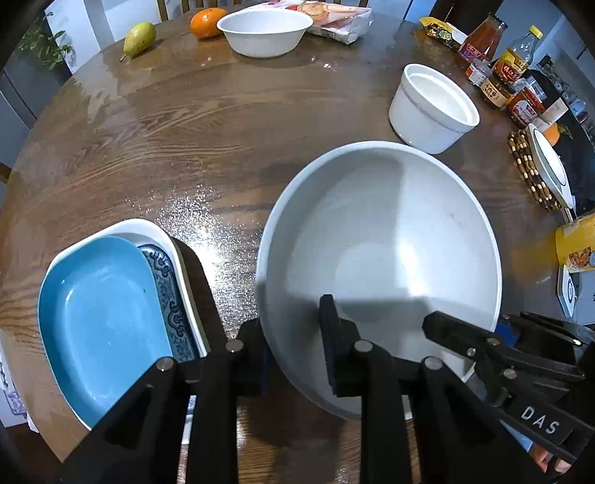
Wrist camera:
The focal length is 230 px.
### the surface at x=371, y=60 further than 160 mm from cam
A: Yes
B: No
A

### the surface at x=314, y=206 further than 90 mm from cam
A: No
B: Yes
B

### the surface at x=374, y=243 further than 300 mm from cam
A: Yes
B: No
B

